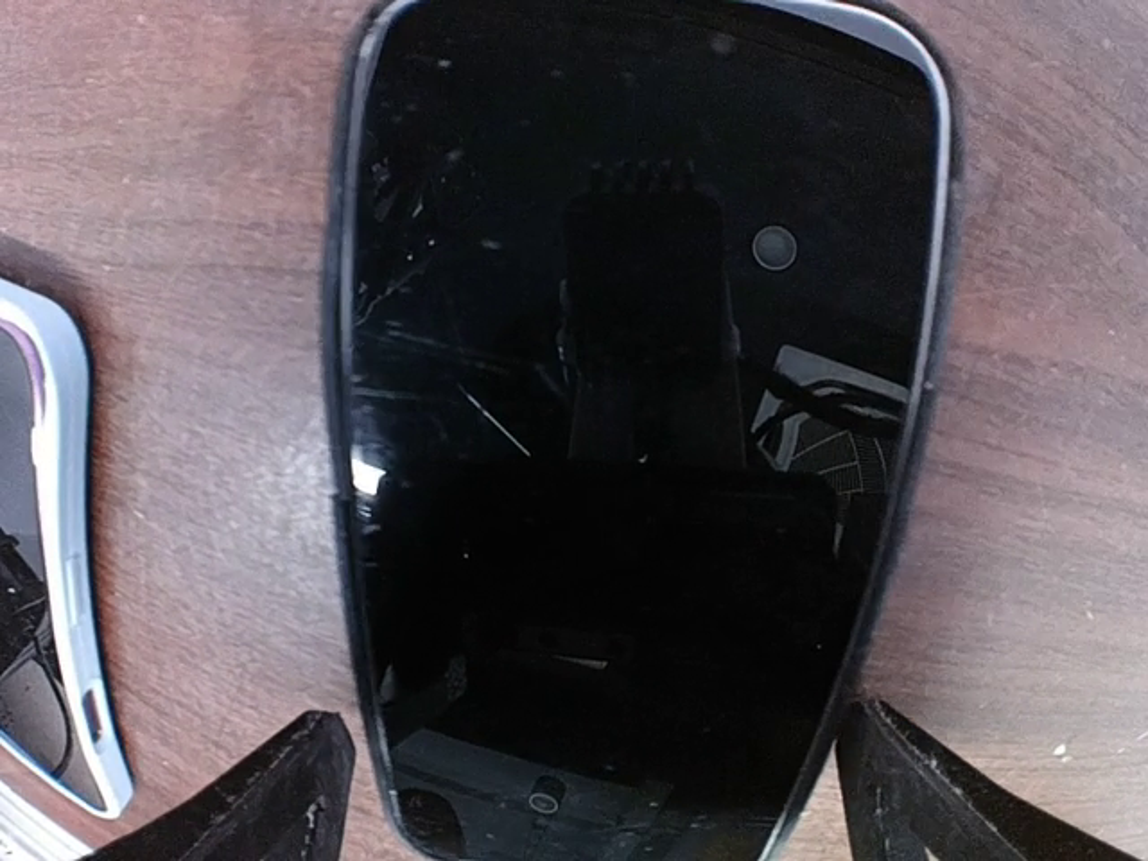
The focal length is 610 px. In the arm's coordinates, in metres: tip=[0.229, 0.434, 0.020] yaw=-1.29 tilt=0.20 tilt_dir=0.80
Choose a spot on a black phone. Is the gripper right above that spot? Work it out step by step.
Black phone: at (628, 431)
Spot straight below the gripper: (592, 752)
Gap right in the image ≈ 0.006 m
Gap up in the image ≈ 0.056 m
Image right, in the arm's axes = (cos(yaw), sin(yaw)) = (cos(-1.29), sin(-1.29)) = (0.277, -0.961)
Image up, in the arm's axes = (-sin(yaw), cos(yaw)) = (0.961, 0.277)
Move = gap right × image right + gap up × image up = 0.006 × (0.277, -0.961) + 0.056 × (0.961, 0.277) = (0.055, 0.010) m
New position = tip + move = (0.229, 0.434) + (0.055, 0.010) = (0.284, 0.444) m
Length of the move = √(0.055² + 0.010²) = 0.056 m
Lined up (within 0.02 m)? 0.056 ≥ 0.02, so no
